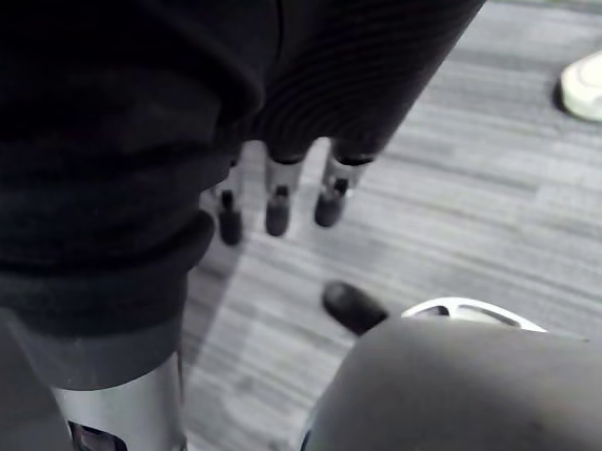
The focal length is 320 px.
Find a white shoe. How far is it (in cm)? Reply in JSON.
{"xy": [586, 86], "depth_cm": 45.7}
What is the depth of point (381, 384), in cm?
11.5
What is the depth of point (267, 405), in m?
0.59
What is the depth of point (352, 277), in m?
0.57
